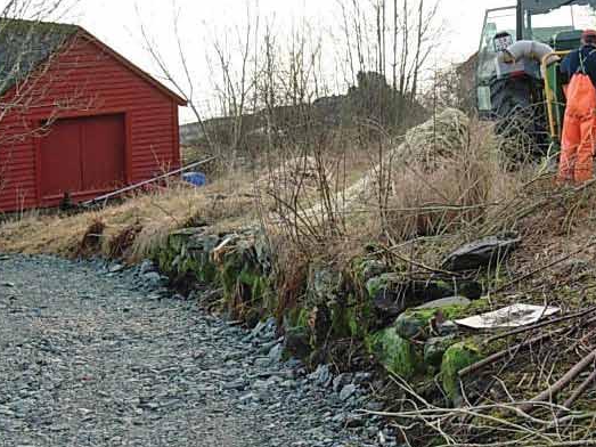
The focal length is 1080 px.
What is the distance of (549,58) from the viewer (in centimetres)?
1194

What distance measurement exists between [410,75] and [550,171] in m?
21.5

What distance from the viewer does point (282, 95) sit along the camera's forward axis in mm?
15187

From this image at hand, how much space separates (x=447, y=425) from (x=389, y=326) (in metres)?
2.17

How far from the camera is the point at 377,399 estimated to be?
899cm

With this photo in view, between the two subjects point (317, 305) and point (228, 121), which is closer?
point (317, 305)

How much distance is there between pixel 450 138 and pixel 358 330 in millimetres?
3017

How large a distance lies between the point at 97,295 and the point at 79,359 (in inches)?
130

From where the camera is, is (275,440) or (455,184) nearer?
(275,440)

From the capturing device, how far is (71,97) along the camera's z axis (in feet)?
85.0

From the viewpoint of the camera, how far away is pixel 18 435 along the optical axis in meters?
8.99

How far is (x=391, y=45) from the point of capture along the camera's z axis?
31.1m

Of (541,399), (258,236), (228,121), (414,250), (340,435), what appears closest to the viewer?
(541,399)

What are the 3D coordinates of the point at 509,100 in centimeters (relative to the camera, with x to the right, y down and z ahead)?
(245, -142, 1238)

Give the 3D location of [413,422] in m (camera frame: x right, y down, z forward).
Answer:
(0.86, 1.49, 8.09)

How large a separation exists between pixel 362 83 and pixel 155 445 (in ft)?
53.0

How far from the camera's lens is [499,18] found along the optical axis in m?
15.2

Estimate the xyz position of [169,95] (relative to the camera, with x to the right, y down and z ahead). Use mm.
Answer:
(-3269, -3259, 27468)

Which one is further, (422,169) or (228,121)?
(228,121)

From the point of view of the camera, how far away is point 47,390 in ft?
33.6

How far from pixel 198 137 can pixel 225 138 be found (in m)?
8.72

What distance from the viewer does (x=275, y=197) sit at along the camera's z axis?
10948 millimetres

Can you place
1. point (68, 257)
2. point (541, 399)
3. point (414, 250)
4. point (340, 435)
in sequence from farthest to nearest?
1. point (68, 257)
2. point (414, 250)
3. point (340, 435)
4. point (541, 399)
